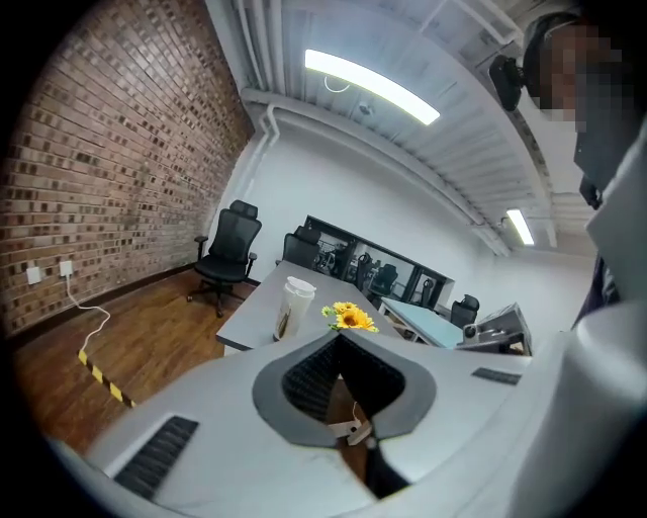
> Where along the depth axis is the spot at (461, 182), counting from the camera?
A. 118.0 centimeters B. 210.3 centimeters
B. 210.3 centimeters
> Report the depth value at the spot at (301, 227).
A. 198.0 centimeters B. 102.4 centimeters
A. 198.0 centimeters
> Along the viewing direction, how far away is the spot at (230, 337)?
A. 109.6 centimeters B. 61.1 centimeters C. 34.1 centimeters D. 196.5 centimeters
C. 34.1 centimeters
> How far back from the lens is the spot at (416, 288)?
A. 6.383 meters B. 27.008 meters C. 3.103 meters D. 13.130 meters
C. 3.103 meters
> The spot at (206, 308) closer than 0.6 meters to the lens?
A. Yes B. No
B. No
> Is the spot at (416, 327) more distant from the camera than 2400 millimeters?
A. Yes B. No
B. No
